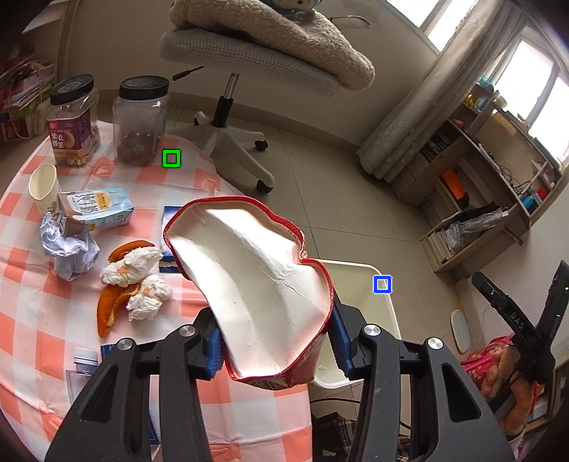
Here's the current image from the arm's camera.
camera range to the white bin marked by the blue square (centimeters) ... 43.3
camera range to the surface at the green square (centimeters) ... 39.4
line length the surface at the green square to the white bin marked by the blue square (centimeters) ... 52.4
